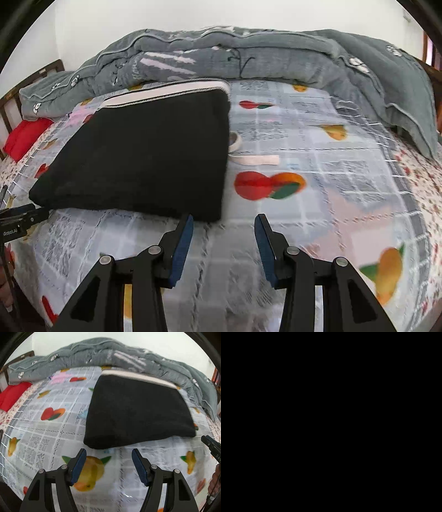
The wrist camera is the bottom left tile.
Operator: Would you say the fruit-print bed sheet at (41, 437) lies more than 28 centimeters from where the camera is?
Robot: Nope
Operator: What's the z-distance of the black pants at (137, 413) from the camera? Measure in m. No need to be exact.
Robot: Approximately 0.15 meters.
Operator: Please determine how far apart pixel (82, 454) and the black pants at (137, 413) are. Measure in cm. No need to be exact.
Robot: Roughly 12 centimeters in a straight line.
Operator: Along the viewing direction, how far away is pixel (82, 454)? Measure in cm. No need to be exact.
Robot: 10 centimeters.
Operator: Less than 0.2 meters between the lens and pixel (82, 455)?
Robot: Yep
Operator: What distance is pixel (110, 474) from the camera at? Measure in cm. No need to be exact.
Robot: Roughly 12 centimeters from the viewpoint.
